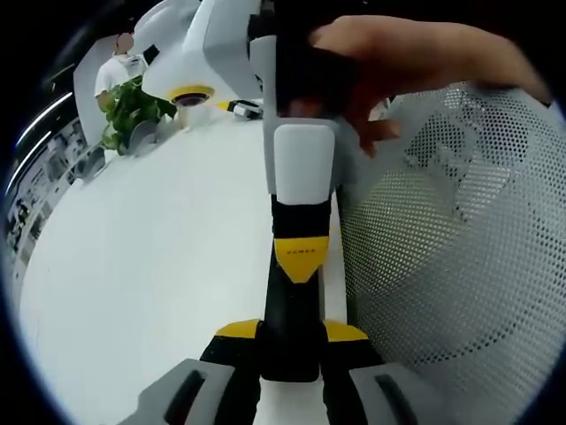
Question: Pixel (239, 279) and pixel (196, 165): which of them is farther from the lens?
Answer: Pixel (196, 165).

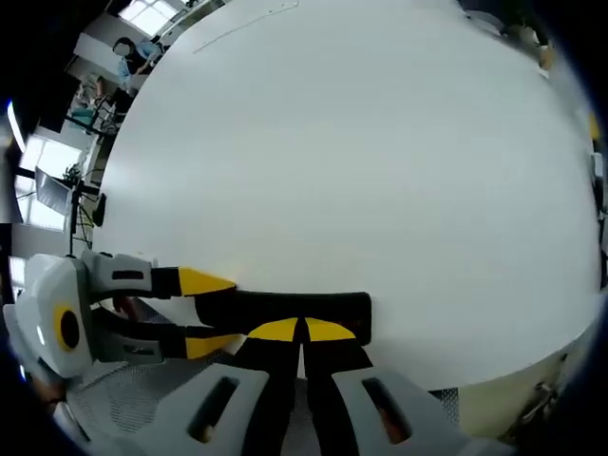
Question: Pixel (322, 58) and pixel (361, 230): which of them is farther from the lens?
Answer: Pixel (322, 58).

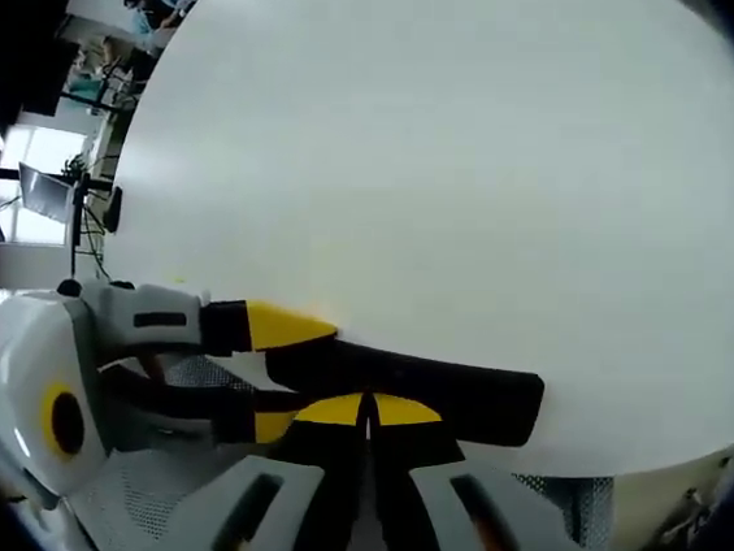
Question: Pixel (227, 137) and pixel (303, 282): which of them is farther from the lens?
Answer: Pixel (227, 137).

